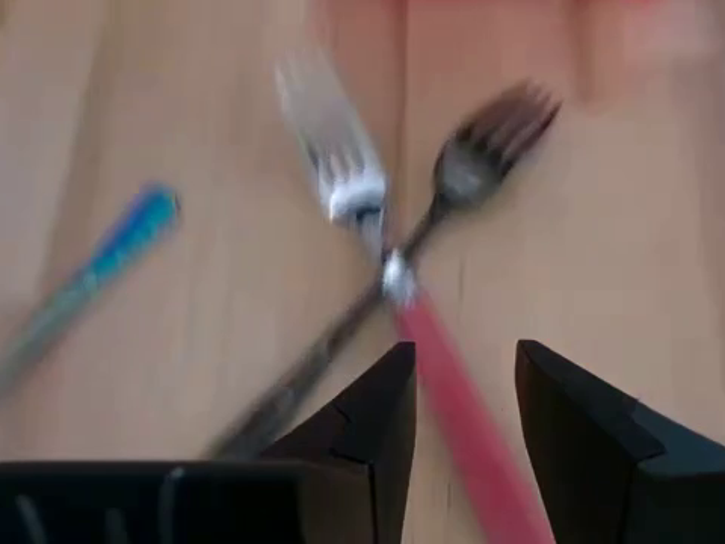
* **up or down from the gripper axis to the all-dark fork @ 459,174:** up
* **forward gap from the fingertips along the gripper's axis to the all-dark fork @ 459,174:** 8 cm
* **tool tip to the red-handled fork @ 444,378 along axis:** 5 cm
